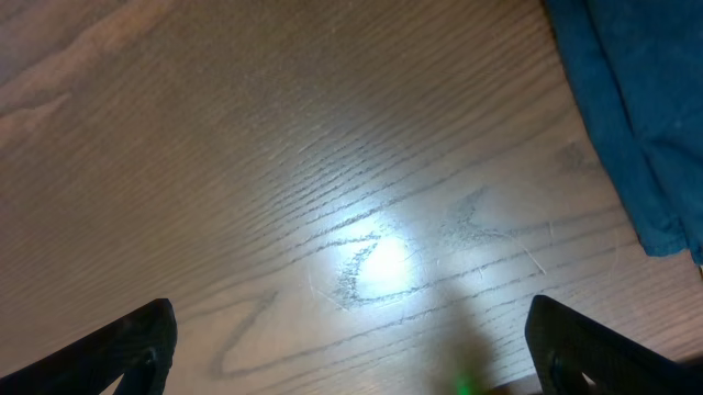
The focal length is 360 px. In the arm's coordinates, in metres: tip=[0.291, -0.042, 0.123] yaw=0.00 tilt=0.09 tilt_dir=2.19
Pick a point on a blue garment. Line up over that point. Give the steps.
Blue garment: pixel (636, 110)
Spot straight below the gripper: (361, 176)
Gap right in the picture ≈ 0.142 m
Gap up in the picture ≈ 0.045 m
Picture right, in the arm's axes = (cos(yaw), sin(yaw)) = (cos(0.00), sin(0.00)) = (1.000, 0.000)
Picture up, in the arm's axes = (-sin(yaw), cos(yaw)) = (0.000, 1.000)
Move = gap right × picture right + gap up × picture up = 0.142 × (1.000, 0.000) + 0.045 × (0.000, 1.000) = (0.142, 0.045) m
Target = tip + move = (0.291, -0.042) + (0.142, 0.045) = (0.433, 0.003) m
Length of the move = √(0.142² + 0.045²) = 0.149 m
Lined up already (within 0.02 m)? 0.149 ≥ 0.02, so no
